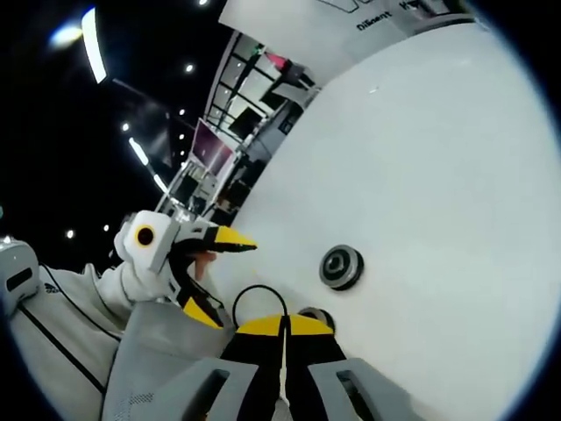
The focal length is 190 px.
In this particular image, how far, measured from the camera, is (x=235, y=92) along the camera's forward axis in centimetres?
317.6

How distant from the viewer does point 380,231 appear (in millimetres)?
161

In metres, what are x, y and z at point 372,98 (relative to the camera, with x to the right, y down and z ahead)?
(0.205, -0.285, 0.317)

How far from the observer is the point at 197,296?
17.7 centimetres

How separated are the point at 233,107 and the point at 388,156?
453.5 centimetres

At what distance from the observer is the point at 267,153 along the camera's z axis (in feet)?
7.417

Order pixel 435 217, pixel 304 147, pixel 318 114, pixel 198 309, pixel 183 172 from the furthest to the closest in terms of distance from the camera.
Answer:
1. pixel 183 172
2. pixel 318 114
3. pixel 304 147
4. pixel 198 309
5. pixel 435 217

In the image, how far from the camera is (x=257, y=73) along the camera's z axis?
257.9 cm

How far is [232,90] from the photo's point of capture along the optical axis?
3.152 meters

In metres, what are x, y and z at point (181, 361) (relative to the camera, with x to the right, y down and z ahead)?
(-0.157, 0.214, 0.192)

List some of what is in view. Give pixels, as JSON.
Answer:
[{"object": "rubber ring", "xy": [256, 286]}]

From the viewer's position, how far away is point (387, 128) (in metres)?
0.226

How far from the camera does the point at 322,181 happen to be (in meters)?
0.302

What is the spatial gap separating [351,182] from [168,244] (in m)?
0.259

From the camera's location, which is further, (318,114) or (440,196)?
(318,114)

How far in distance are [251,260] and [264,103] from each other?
3.682m

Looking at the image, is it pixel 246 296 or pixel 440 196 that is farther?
pixel 246 296

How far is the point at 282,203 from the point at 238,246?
21.6cm
